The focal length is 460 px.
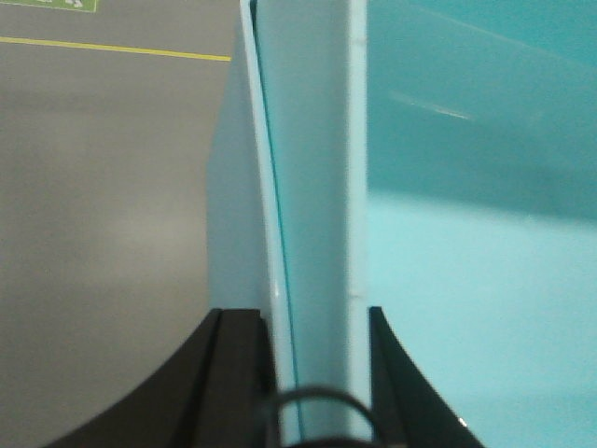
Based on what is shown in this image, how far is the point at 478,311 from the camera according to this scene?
22.6 cm

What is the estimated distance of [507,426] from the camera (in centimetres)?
22.0

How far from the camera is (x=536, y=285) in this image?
238mm

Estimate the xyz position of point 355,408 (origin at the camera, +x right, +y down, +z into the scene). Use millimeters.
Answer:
(12, 36, 82)

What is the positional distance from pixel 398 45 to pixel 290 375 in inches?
6.92

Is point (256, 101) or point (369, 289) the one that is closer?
point (256, 101)

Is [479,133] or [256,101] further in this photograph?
[479,133]

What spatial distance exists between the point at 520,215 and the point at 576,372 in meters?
0.086

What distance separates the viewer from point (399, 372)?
83 millimetres

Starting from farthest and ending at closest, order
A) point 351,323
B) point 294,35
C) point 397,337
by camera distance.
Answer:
1. point 397,337
2. point 294,35
3. point 351,323

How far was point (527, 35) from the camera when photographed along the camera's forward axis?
24.2 centimetres

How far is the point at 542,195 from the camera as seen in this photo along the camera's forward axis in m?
0.255

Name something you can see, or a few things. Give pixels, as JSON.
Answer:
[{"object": "light blue bin", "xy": [466, 280]}]

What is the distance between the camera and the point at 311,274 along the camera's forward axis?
0.104 metres

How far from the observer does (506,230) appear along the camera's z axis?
237 mm

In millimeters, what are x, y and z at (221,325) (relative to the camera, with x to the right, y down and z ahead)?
(-14, 27, 103)

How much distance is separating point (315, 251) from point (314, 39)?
49 mm
